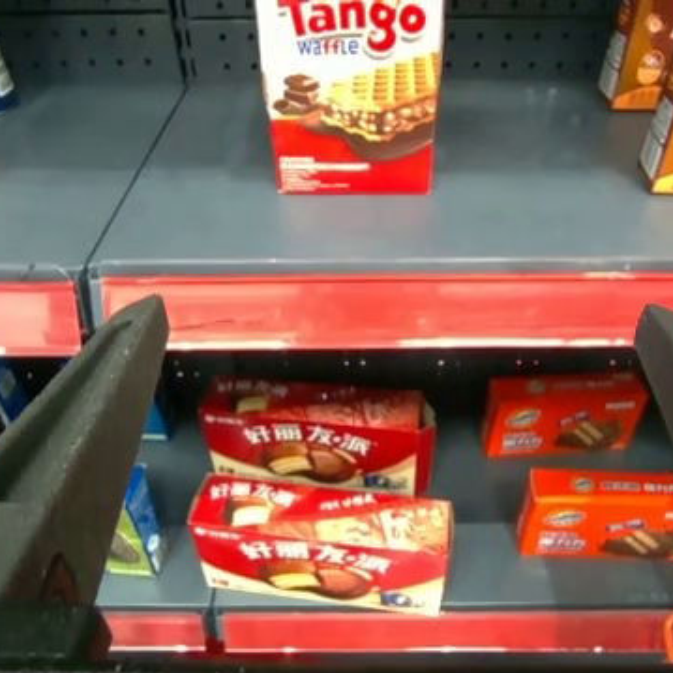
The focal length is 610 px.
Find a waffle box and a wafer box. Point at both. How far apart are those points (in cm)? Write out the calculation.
Waffle box: at (304, 542), depth: about 56.1 cm
Wafer box: at (351, 49), depth: about 36.6 cm
Offset in the image plane: about 36.6 cm
Depth offset = 56.1 - 36.6 = 19.5 cm
Distance = sqrt(offset in the image plane^2 + depth offset^2) = sqrt(36.6^2 + 19.5^2) = 41.5 cm
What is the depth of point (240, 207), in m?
0.414
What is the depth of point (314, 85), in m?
0.379
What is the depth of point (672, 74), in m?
0.377
